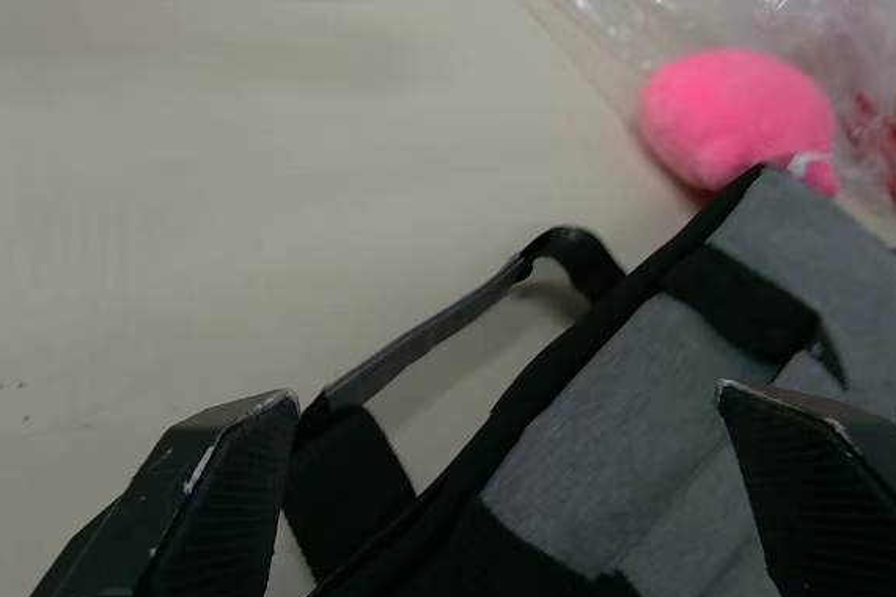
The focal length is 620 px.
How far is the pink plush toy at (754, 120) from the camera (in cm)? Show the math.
Physical size ~ 9.4 cm
Edge pixels: (639, 116), (834, 123)
Size in pixels = sqrt((834 - 639)**2 + (123 - 116)**2) = 195 px
Distance from the camera = focal length * physical size / size in pixels = 620 * 9.4 / 195 = 29.9 cm
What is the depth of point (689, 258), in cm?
22.0
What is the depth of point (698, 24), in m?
0.371
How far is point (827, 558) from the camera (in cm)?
7.4
